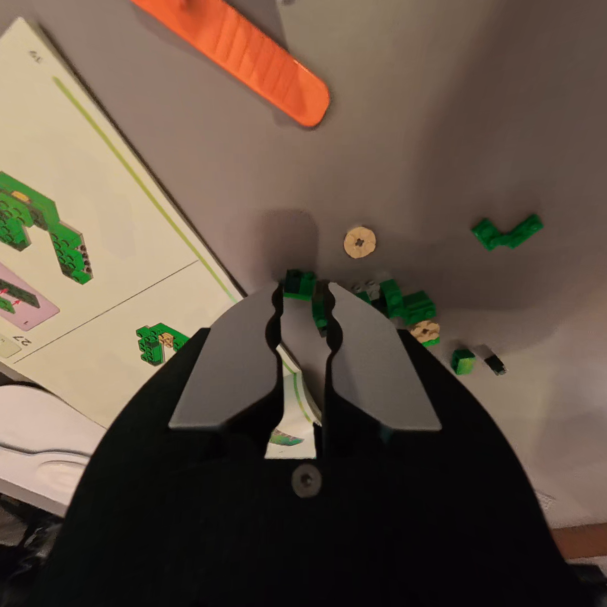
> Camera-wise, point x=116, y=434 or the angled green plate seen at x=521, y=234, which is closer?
point x=116, y=434
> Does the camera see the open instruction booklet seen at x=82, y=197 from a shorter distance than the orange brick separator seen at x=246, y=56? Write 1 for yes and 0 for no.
0
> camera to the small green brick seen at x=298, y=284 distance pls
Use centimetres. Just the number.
13.8
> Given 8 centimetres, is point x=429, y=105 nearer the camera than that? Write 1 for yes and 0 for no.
0
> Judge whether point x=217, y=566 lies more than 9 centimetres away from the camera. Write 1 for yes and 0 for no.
0
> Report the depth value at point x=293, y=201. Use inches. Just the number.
4.8
